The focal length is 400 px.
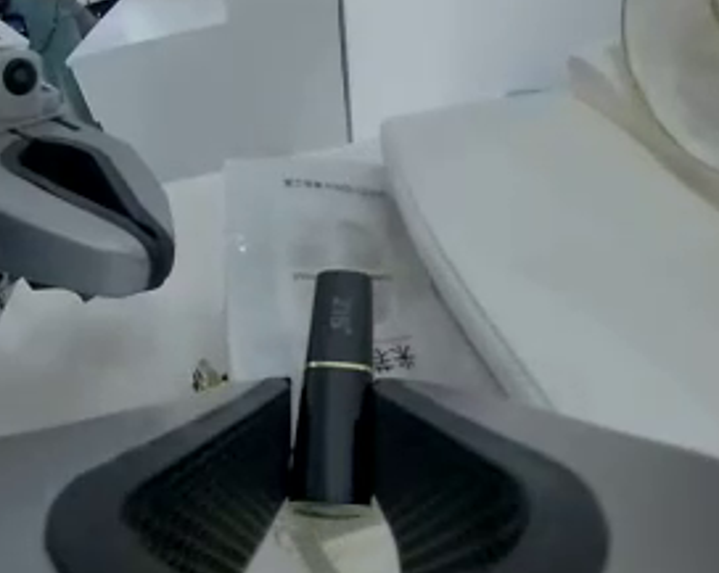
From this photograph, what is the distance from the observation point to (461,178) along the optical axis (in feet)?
0.571

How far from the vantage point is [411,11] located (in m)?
0.443

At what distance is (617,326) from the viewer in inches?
4.98

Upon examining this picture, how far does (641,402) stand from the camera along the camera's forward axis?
0.111 metres

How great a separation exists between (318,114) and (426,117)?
30.25 inches

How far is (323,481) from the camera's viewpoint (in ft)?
0.380

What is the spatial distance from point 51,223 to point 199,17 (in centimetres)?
86.5

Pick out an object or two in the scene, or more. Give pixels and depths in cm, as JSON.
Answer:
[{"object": "black lipstick tube", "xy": [334, 352], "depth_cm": 12.5}]

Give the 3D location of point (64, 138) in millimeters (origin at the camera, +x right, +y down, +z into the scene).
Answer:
(-138, -62, 149)

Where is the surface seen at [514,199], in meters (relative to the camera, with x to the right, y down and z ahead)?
(0.067, -0.035, 0.165)

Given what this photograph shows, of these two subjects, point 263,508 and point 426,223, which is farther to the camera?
point 426,223

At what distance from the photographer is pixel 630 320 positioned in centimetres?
12.7

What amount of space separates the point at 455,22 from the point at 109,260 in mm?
404

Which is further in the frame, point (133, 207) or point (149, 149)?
point (149, 149)

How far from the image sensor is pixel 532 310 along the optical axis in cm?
13.3

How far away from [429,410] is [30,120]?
211mm

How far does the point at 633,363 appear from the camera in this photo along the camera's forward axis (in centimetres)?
11.9

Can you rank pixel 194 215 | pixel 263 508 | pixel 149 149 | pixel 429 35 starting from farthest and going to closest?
pixel 149 149 > pixel 429 35 > pixel 194 215 > pixel 263 508
